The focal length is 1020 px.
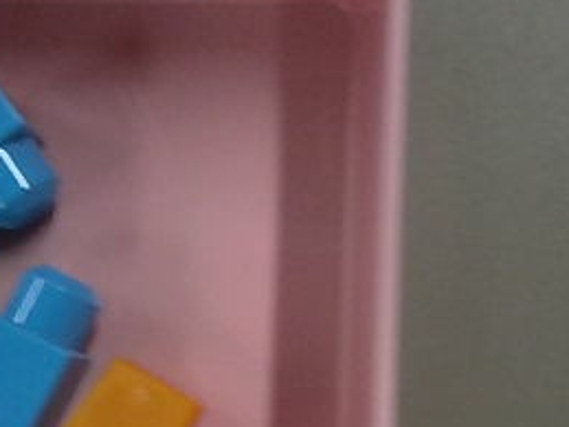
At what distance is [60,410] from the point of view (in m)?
0.324

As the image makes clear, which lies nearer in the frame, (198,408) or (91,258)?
(198,408)

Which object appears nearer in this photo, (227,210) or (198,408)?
(198,408)

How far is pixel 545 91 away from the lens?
13.53 inches

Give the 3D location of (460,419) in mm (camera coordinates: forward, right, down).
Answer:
(324, 57, 66)

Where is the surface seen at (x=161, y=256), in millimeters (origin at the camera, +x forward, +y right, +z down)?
(339, -41, 14)

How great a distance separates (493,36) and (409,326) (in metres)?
0.102

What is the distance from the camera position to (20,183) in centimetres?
32.0

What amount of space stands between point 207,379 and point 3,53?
5.22 inches

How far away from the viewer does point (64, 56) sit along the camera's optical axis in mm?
354

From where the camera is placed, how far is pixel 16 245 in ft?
1.126

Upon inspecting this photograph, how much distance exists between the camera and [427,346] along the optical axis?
329 millimetres

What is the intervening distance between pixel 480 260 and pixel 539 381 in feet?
0.143

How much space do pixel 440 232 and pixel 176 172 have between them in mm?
90

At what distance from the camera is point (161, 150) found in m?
0.346

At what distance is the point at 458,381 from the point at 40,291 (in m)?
0.136

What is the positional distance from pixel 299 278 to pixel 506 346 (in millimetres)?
71

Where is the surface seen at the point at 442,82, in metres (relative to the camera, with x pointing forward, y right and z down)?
(0.346, 0.053, -0.044)

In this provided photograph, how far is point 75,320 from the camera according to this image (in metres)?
0.315

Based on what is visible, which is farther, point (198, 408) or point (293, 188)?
point (293, 188)

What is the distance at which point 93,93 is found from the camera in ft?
1.152
